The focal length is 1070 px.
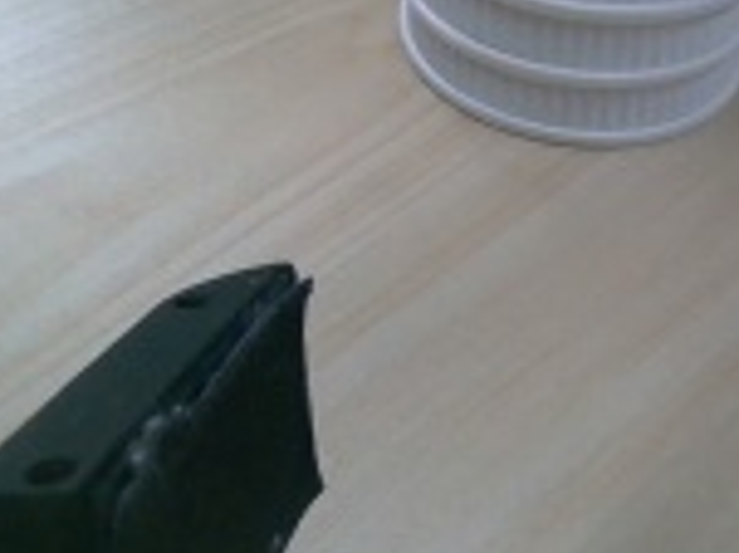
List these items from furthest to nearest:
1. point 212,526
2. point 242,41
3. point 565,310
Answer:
point 242,41 > point 565,310 > point 212,526

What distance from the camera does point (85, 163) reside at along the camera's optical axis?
0.699 feet

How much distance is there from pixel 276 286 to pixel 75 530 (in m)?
0.035

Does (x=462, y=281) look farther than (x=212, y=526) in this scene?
Yes

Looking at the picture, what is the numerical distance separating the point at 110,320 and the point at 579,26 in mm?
96

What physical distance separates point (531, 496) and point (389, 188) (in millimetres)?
71

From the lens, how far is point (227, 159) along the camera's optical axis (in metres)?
0.213

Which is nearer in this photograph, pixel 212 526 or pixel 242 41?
pixel 212 526

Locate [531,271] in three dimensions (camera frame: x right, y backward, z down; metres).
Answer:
(0.030, -0.192, -0.001)

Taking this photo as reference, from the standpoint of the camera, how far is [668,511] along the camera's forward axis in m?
0.158

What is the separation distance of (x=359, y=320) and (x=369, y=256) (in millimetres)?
15

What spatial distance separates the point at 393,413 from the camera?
173 millimetres

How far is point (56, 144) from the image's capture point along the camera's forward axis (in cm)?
21.7

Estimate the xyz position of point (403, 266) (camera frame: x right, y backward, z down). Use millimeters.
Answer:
(7, -193, -2)

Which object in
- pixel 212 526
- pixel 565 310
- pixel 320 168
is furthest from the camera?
pixel 320 168

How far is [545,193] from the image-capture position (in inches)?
8.08

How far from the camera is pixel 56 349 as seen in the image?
184 mm

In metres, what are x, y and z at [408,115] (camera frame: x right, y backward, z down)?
(0.009, -0.221, -0.033)

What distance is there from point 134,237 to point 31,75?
0.171 feet

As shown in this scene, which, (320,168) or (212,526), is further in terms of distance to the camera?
(320,168)

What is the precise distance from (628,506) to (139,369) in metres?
0.097

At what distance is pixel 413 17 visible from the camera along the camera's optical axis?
0.226m

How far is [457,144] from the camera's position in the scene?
21.5 centimetres
